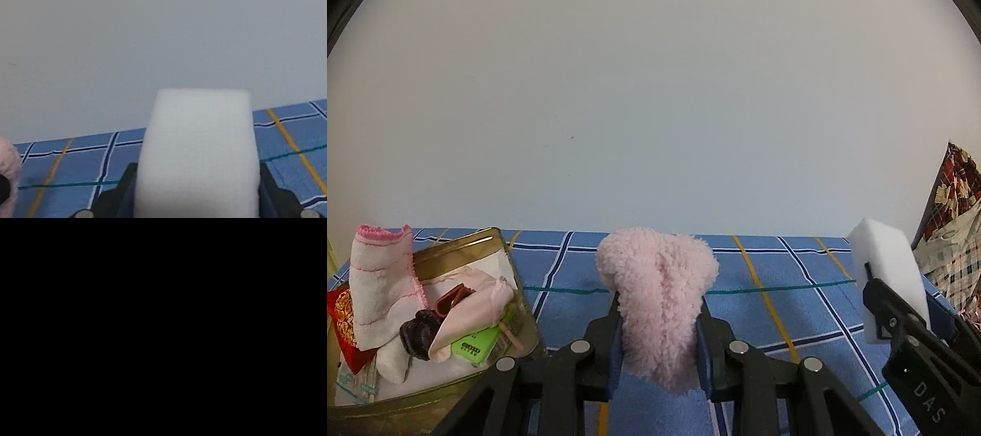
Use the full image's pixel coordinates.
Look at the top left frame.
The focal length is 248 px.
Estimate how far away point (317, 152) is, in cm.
26.8
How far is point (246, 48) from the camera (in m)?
0.349
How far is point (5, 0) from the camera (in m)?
0.281
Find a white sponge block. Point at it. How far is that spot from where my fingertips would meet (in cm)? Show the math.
Where the fingertips would meet: pixel (198, 173), depth ≈ 12.9 cm
White sponge block: pixel (198, 169), depth ≈ 11.0 cm
Forward = object depth - fingertip depth = 11.0 - 12.9 = -1.9 cm
Right of the fingertips ≈ 0.0 cm
Down from the fingertips ≈ -0.7 cm
Straight-line distance = √(forward² + right² + down²) = √((-1.9)² + 0.0² + (-0.7)²) = 2.0 cm
